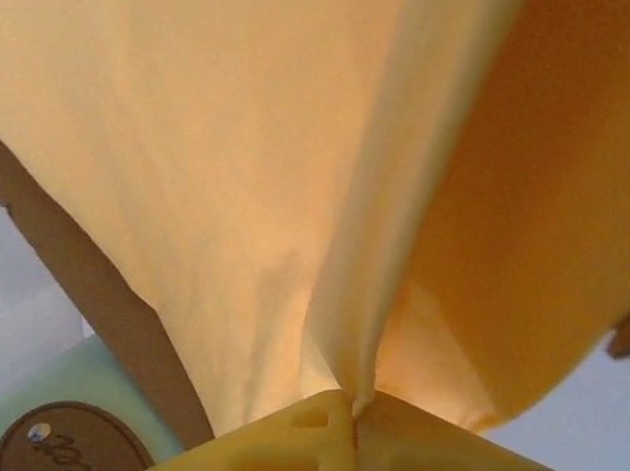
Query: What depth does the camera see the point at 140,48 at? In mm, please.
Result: Roughly 119 millimetres.
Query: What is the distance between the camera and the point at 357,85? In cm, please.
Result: Maybe 8.5 centimetres.
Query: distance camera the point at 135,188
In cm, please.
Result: Its depth is about 15.6 centimetres.
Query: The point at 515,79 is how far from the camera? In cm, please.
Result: Roughly 7.1 centimetres.
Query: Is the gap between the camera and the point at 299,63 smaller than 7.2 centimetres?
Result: no
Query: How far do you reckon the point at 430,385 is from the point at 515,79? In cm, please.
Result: Around 5.6 centimetres.
